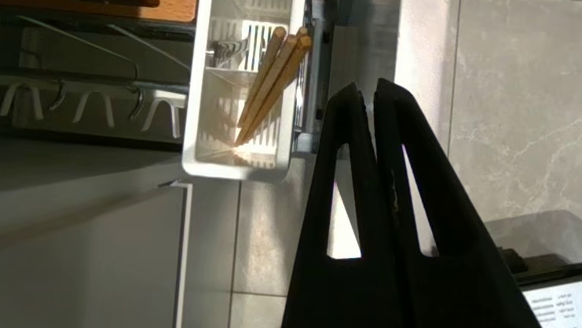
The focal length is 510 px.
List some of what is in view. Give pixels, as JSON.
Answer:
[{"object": "caddy", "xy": [245, 70]}]

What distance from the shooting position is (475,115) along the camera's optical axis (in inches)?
35.04

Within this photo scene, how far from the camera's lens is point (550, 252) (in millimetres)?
932

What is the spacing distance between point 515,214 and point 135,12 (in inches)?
29.78

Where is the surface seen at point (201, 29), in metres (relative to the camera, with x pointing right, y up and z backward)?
(-0.070, 0.104, -0.392)

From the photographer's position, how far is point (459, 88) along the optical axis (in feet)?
2.919

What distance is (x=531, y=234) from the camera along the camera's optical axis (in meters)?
0.925

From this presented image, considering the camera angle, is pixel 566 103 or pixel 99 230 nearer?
pixel 99 230

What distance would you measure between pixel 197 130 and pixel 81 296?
0.141 meters

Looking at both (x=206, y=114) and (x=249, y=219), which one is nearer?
(x=206, y=114)

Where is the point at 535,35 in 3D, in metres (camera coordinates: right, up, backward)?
(0.436, 0.229, -0.870)

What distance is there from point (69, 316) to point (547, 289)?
2.078 feet

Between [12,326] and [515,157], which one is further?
[515,157]

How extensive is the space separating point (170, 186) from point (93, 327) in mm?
182

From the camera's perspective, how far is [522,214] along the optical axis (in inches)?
35.58

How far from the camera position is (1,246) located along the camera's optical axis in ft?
0.798

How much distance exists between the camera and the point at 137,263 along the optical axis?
422mm

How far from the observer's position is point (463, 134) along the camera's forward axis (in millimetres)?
892
